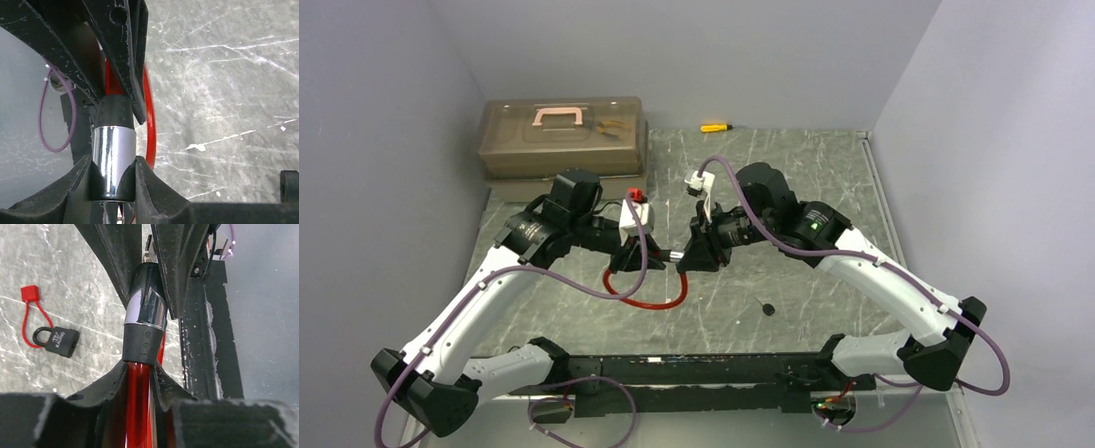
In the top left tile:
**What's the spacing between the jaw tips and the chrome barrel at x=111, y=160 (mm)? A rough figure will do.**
26 mm.

